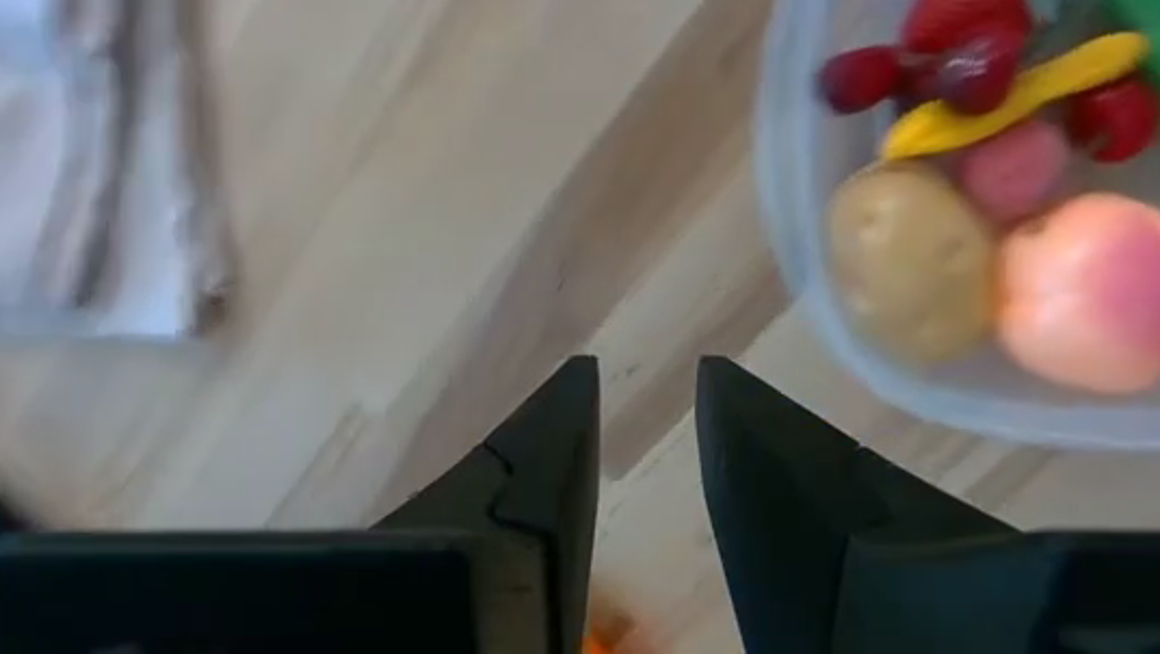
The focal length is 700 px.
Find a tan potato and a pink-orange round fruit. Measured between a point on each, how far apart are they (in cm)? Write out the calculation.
Tan potato: pixel (910, 260), depth ≈ 19.6 cm
Pink-orange round fruit: pixel (1106, 291), depth ≈ 17.9 cm
Gap in the image plane ≈ 4.5 cm
Depth gap = 19.6 - 17.9 = 1.7 cm
Total distance = √(gap in the image plane² + depth gap²) = √(4.5² + 1.7²) = 4.8 cm
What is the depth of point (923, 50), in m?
0.198
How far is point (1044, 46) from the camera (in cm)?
19.7
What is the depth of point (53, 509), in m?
0.341
